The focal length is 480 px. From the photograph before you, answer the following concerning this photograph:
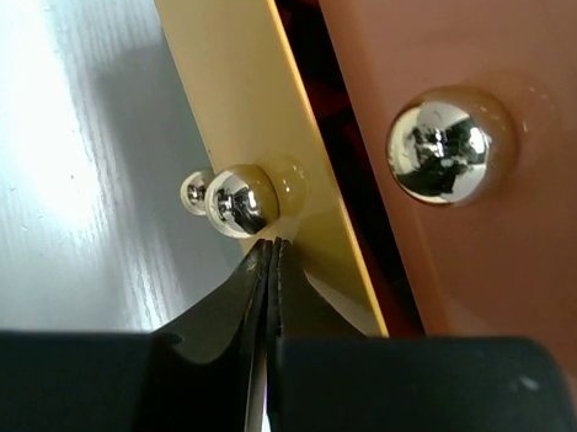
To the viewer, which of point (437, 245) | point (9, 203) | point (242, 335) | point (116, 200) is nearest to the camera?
point (242, 335)

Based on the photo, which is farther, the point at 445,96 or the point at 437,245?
the point at 437,245

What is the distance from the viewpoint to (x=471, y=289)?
10.6 cm

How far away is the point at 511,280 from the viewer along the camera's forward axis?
0.316 feet

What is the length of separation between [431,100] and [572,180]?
0.03m

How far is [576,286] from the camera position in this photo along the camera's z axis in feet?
0.28

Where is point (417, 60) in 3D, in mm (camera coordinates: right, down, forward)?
(26, -32, 97)

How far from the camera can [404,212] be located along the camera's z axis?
11.7 centimetres

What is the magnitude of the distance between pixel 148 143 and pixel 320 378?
255mm

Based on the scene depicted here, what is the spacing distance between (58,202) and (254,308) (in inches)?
7.65

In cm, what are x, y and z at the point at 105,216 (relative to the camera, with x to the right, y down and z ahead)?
(-9.8, 0.0, 25.9)

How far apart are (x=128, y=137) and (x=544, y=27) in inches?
9.06

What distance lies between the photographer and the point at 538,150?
0.271ft

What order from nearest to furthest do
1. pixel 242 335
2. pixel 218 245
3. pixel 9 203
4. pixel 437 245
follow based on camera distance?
pixel 242 335
pixel 437 245
pixel 9 203
pixel 218 245

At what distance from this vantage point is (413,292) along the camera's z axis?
12.4cm

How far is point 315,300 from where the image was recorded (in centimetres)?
9.7

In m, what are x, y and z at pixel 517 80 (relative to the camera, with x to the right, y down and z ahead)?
(0.039, -0.023, 0.081)

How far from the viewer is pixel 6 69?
24.0 centimetres

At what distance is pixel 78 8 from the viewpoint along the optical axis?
255mm

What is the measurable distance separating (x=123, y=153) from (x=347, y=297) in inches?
7.07

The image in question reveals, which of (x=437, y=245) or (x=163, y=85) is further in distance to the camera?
(x=163, y=85)

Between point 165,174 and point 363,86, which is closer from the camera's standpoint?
point 363,86

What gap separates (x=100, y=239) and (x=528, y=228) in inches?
8.76
